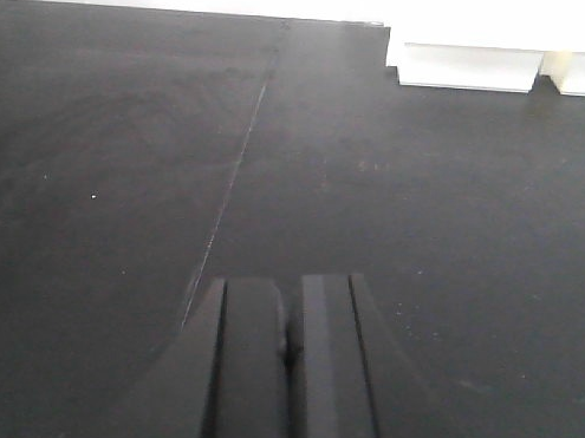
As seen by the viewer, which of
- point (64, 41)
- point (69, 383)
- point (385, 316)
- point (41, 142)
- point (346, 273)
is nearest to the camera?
point (69, 383)

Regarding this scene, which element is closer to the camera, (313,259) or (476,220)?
(313,259)

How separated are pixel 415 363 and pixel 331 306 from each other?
8.45 inches

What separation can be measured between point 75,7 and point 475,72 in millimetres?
523

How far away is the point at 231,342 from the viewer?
93 mm

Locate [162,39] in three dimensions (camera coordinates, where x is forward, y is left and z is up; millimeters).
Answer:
(667, 152, 211)

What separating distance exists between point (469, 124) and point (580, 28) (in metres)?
0.14

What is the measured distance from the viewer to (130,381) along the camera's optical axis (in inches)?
11.08

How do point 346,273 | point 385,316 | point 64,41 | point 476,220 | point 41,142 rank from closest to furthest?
point 385,316
point 346,273
point 476,220
point 41,142
point 64,41

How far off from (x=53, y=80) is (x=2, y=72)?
5.9cm

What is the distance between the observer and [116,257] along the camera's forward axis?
0.35 meters

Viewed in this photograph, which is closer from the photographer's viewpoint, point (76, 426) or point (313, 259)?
point (76, 426)

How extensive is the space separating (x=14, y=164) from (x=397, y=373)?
42.2 cm

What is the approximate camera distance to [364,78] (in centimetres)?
59.4

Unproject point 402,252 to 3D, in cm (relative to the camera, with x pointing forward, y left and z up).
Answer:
(37.0, -6.9, -2.1)

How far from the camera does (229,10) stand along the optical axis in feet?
2.53

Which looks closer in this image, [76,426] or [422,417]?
[422,417]

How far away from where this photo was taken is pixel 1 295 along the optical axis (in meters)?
0.33

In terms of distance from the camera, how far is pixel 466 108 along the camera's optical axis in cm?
54.6

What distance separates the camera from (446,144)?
19.11 inches

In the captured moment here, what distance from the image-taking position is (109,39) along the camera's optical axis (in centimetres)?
66.1

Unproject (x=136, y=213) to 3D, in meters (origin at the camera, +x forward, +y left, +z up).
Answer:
(0.393, 0.105, 0.004)

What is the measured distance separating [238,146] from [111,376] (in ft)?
0.76
